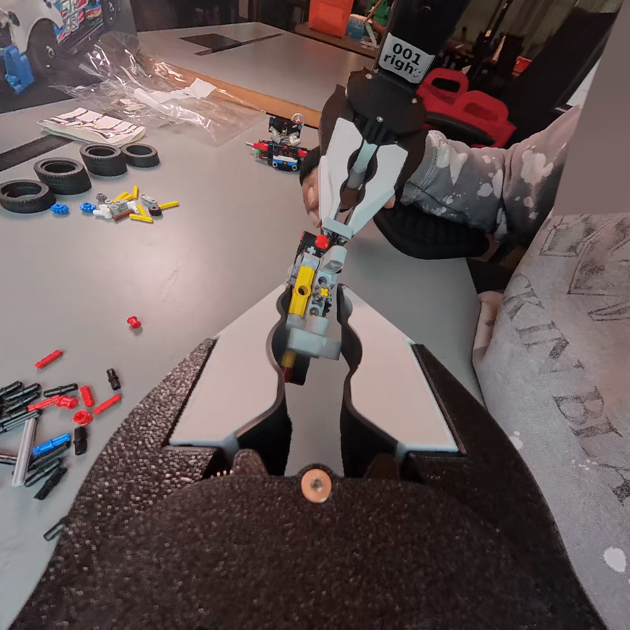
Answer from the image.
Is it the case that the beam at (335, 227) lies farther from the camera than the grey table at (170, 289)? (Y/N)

N

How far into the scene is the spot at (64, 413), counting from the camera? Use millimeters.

170 millimeters

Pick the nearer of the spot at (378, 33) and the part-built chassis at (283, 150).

the part-built chassis at (283, 150)

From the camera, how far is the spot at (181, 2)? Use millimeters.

2512 millimeters

